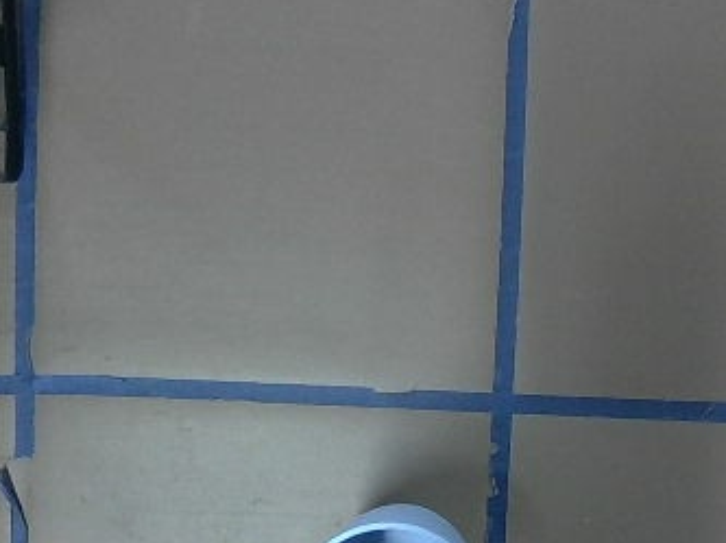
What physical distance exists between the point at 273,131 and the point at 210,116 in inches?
1.27

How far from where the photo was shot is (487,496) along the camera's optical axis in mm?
491

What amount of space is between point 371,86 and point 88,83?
0.461 feet

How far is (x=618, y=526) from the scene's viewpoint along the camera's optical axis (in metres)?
0.48

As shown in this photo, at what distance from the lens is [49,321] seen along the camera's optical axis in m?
0.52

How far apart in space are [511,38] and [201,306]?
200mm

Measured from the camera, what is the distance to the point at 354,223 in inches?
19.81

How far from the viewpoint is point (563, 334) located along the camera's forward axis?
1.609 feet

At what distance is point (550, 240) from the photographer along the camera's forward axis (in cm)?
49.3

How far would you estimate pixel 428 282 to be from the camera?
49.8 centimetres

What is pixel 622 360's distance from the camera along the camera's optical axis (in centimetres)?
48.7

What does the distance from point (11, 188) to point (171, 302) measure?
98 mm

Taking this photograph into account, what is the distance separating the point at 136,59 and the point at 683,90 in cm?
26.7

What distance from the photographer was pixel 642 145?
0.49m

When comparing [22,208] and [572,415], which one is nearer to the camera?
[572,415]

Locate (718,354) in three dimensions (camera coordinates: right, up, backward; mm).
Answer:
(172, -40, -483)

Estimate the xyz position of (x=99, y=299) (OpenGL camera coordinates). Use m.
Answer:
(-0.132, -0.015, -0.514)

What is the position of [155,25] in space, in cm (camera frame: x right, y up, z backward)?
(-10.1, 12.0, -51.7)

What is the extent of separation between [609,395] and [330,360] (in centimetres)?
13.8
